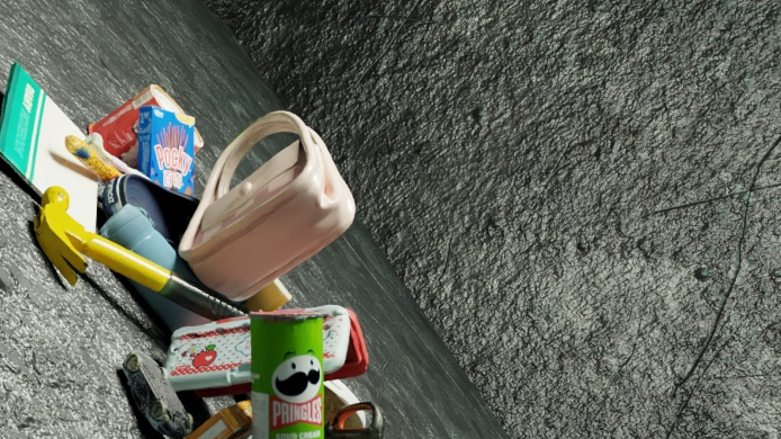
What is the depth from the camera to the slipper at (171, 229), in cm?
128.5
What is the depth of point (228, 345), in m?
1.003
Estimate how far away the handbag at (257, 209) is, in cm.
120.4
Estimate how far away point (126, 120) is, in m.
1.387
